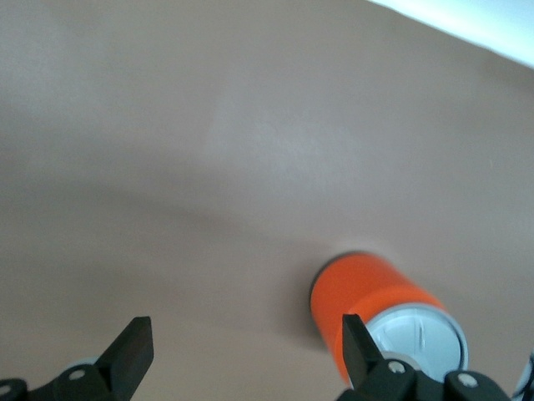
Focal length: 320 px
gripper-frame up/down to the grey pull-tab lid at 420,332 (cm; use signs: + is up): -13.9
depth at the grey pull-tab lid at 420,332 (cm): 41.9
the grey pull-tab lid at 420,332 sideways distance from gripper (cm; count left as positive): -21.0
